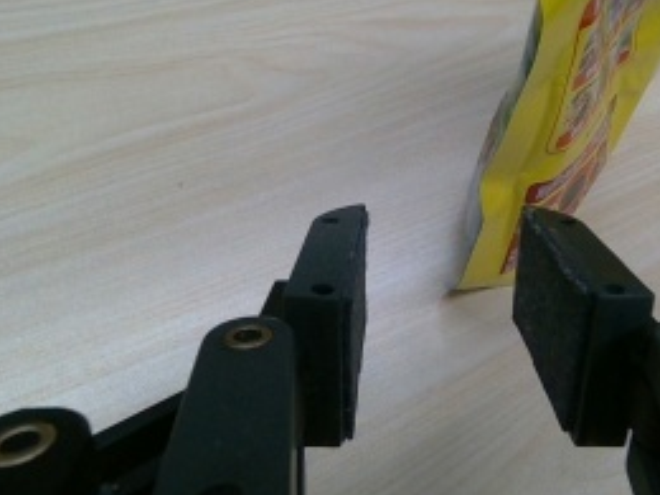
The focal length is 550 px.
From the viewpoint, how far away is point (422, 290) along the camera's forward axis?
0.544 feet

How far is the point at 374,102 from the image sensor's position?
21.2cm

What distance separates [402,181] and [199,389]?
135 millimetres

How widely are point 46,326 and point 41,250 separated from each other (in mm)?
26

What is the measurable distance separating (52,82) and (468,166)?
0.151 m

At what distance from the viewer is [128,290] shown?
0.539 feet

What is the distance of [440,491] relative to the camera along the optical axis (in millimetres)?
134

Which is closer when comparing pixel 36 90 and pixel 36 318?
pixel 36 318

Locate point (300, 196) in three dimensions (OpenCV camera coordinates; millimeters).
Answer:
(-9, -17, 185)

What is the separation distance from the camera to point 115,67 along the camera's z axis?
0.709 ft

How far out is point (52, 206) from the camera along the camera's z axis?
0.180m

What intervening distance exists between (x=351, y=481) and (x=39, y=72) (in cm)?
17.9

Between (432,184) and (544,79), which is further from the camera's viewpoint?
(432,184)

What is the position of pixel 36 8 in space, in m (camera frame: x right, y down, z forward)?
(-0.113, -0.093, 0.233)

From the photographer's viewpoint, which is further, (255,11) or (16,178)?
(255,11)

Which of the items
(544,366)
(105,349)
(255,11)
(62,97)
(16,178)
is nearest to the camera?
(544,366)

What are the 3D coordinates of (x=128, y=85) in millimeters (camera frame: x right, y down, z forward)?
(-72, -59, 211)

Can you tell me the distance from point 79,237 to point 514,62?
0.590ft

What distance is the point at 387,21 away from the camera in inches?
9.49

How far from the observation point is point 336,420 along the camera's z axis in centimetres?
8.5

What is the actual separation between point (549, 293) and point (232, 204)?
11.7 centimetres

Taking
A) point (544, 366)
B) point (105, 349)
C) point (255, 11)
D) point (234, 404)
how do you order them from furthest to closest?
point (255, 11) → point (105, 349) → point (544, 366) → point (234, 404)

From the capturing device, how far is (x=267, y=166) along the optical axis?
7.55 inches
